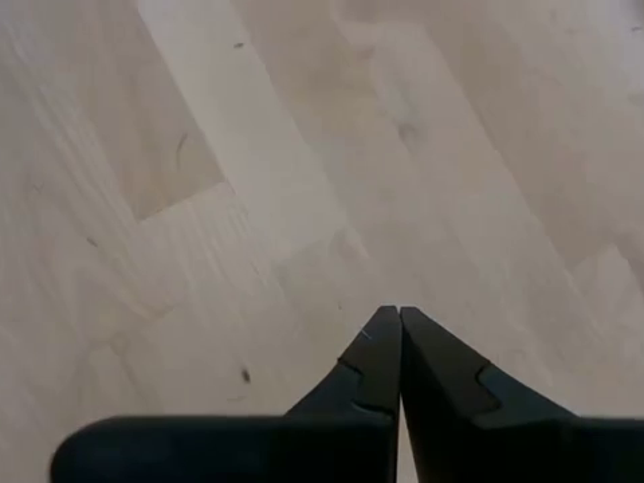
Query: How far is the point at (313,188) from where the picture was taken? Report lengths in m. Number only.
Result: 0.231
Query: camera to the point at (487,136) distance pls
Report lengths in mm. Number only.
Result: 241
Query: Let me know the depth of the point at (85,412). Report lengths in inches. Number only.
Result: 8.1
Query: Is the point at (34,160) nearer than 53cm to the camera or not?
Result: Yes.
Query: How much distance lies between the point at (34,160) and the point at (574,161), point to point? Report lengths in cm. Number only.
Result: 28.9
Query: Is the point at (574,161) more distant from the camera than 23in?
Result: No.
